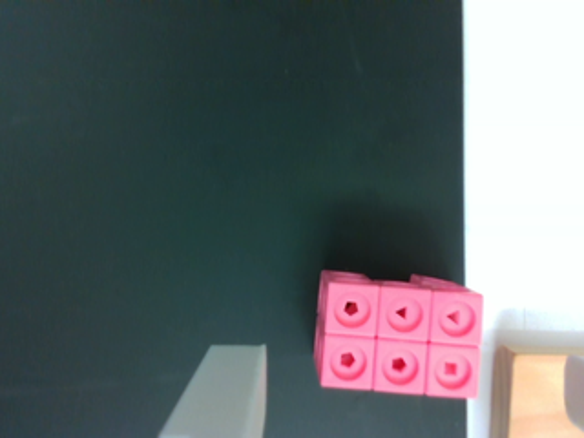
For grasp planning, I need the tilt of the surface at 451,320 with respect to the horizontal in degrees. ~6 degrees
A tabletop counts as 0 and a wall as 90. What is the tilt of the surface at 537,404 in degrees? ~1 degree
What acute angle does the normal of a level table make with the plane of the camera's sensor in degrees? ~89 degrees
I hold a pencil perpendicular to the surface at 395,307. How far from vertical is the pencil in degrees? ~10 degrees
